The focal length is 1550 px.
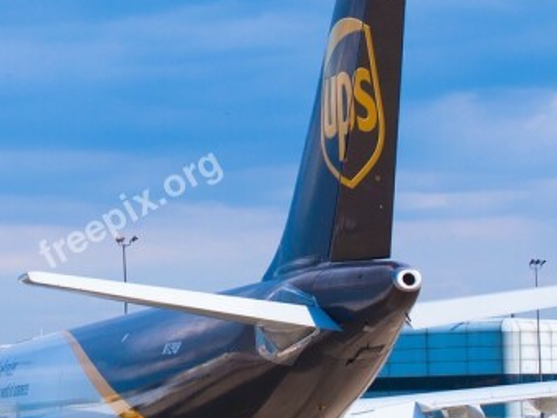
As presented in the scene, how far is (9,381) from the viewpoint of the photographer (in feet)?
115

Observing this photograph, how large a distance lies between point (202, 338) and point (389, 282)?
4.26 meters

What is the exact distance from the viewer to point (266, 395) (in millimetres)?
21703

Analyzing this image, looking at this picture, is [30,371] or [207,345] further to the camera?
[30,371]

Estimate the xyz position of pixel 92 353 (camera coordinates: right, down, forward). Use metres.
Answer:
(-3.48, 2.70, 28.83)

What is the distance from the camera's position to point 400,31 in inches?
835

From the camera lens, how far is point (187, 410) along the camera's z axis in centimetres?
2319

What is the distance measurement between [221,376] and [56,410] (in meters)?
8.58

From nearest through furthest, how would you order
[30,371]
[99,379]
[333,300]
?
1. [333,300]
2. [99,379]
3. [30,371]

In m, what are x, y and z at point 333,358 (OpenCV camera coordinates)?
(0.73, 1.99, 20.74)

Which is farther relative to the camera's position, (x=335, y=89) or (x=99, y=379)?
(x=99, y=379)

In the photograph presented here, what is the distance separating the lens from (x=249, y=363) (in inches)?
855

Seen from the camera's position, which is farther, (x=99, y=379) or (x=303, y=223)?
(x=99, y=379)

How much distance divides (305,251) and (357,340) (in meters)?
2.30

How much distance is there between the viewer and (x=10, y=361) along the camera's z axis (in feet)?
117

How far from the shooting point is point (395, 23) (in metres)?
21.2

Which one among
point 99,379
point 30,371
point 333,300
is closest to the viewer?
point 333,300

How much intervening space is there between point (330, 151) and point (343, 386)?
3.33m

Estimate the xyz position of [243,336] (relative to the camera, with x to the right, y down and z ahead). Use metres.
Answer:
(-0.50, 1.81, 21.90)

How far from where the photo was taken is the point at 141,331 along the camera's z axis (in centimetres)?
2637

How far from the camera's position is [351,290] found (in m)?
20.2

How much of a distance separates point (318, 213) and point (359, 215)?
923 mm

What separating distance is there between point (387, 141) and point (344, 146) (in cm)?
71
